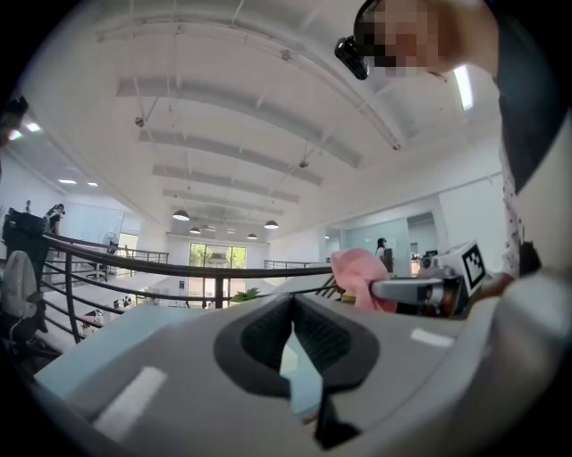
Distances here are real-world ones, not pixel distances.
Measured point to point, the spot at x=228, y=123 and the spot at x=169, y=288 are 8.14 m apart.
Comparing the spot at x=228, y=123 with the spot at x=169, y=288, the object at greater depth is the spot at x=169, y=288.
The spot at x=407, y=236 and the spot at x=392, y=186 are 1.96 m apart.
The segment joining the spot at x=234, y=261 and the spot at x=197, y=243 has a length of 1.99 m.
